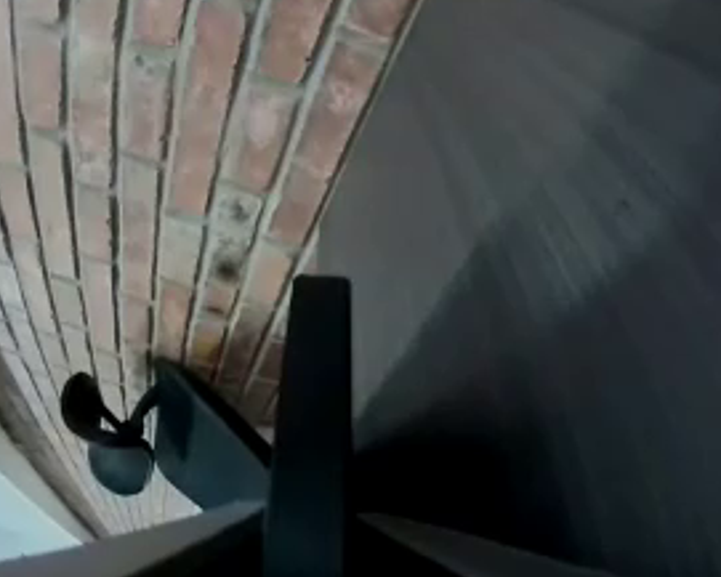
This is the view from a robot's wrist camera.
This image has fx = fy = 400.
Which of the surface at (113,517) and the surface at (642,134) is the camera farther from?

surface at (113,517)

How far into the scene is the surface at (299,19), counting from the camera (cm)? Number only.

30.2

Next, the distance between the surface at (158,275) and the surface at (113,517). Report lengths in cm. Number only.

209.7

What is the distance between the surface at (653,440) and the surface at (299,19), measured point to point (cm)? Number only.

36.4

Is the surface at (208,471) nearer the camera than the surface at (158,275) is? True or false?

False

So how far away from us is the surface at (288,477) in this picture (cm)? Number only.

8.7

Let me check the distance from the surface at (642,134) to the surface at (288,477). Report lengths in cm. Number only.

11.3

If I'm looking through this camera, how far away is the surface at (653,440) (cm)? Number only.

6.3

